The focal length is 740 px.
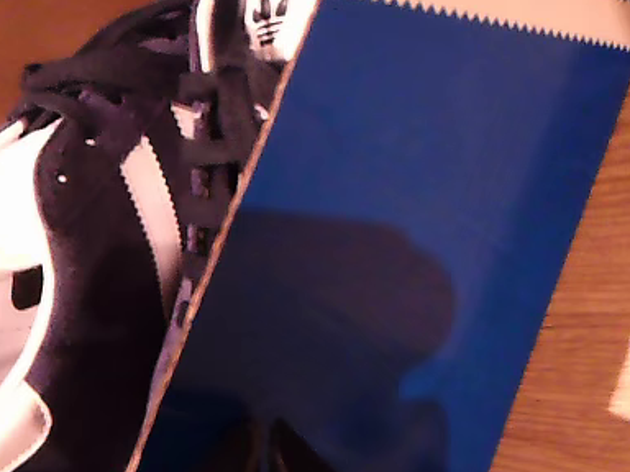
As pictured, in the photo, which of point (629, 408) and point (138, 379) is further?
point (138, 379)

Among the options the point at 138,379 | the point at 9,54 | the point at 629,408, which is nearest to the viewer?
the point at 629,408

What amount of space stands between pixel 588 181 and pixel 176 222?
113 millimetres

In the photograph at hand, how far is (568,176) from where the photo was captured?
0.642 ft

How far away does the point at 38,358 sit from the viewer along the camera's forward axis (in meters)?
0.204

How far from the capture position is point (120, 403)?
0.721 feet

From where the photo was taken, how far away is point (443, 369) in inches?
6.70

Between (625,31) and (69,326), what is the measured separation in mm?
167

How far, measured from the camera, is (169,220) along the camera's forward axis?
21.9 cm

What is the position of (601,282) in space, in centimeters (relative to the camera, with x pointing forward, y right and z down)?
(20.0, 7.4, 1.2)

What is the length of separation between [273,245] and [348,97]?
0.094 feet

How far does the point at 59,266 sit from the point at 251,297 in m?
0.101

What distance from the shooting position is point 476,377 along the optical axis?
0.596 feet

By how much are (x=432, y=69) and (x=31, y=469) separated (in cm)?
15.7

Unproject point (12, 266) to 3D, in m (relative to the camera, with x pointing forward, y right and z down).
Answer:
(0.224, -0.093, 0.009)

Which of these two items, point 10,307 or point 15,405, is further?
point 10,307

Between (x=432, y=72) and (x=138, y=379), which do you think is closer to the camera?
(x=432, y=72)

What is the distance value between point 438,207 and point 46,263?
0.113 m

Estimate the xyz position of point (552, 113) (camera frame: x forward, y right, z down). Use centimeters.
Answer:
(18.2, 5.5, -2.8)

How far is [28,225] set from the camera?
0.209 m

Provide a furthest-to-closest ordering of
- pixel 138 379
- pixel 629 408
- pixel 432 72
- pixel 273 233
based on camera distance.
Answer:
1. pixel 138 379
2. pixel 629 408
3. pixel 432 72
4. pixel 273 233

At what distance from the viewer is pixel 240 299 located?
0.400ft

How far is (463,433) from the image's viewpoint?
18.3 centimetres
